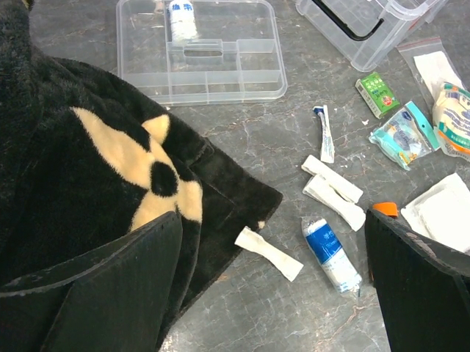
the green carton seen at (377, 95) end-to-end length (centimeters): 5.8
